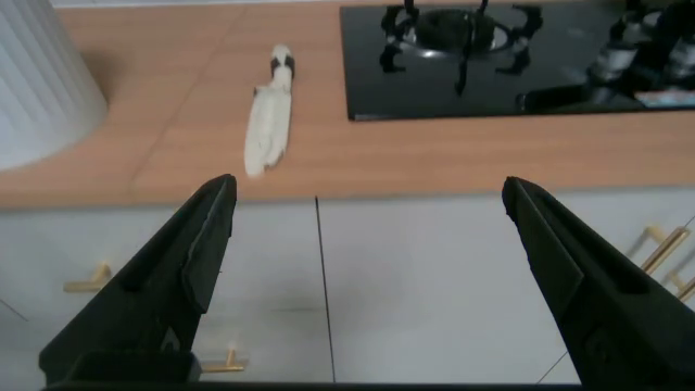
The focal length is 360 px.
Query: Can you tell how far the spot at [349, 129] is from the camera? I need it in millimetres. A rough figure will do.
Result: ~374 millimetres
Query: Camera-to-spot at [113, 41] range? I need it in millimetres. A rough figure will do.
Result: ~521 millimetres
Query: What's the camera depth reading for the spot at [298, 17]? I need it in millimetres. A rough figure will do.
Result: ~600 millimetres
Query: From this vantage point, how far off is the spot at [543, 55]? I need it in millimetres. A rough figure will do.
Result: ~493 millimetres
Query: Judge whether the spot at [631, 129] lies more than 900 millimetres away from the camera.
Result: no
